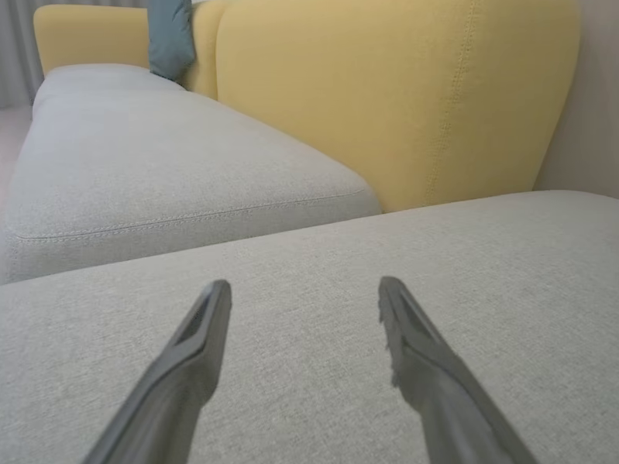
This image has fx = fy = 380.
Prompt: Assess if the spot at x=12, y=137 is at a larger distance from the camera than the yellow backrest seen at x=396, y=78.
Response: Yes.

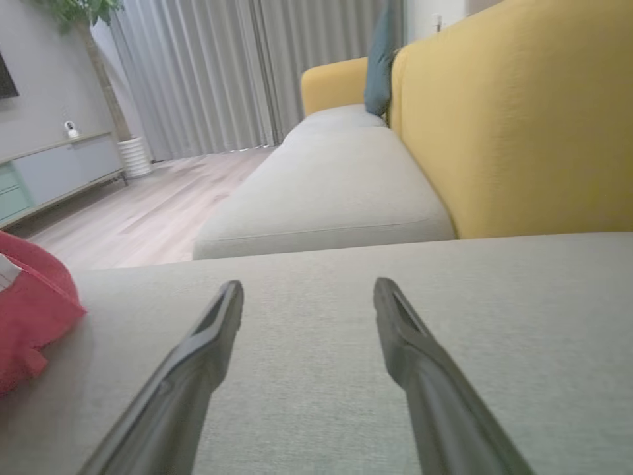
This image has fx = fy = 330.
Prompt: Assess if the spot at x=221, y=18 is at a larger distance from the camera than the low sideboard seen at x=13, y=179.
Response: Yes.

